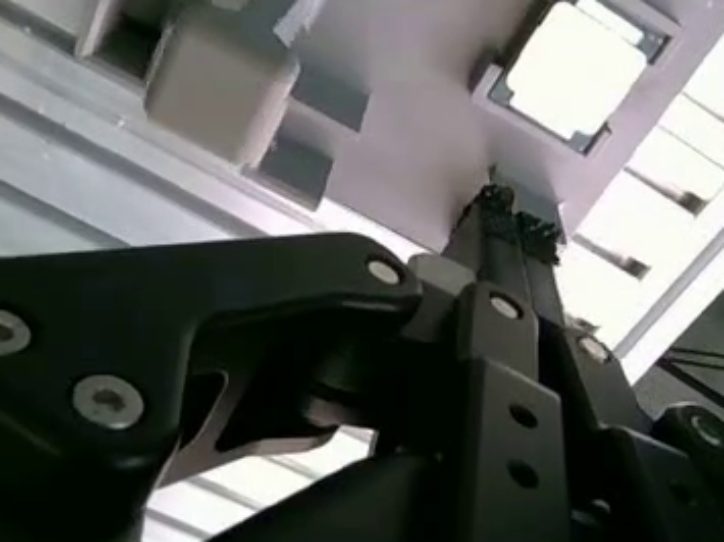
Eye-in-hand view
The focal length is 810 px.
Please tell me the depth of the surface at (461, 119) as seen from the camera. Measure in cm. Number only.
33.6

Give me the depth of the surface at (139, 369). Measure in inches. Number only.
3.1

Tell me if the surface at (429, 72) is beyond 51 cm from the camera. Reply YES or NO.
NO

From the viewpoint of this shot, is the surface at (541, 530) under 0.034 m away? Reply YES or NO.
NO

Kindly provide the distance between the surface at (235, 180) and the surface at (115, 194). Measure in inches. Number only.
2.2

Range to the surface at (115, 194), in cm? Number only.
37.8

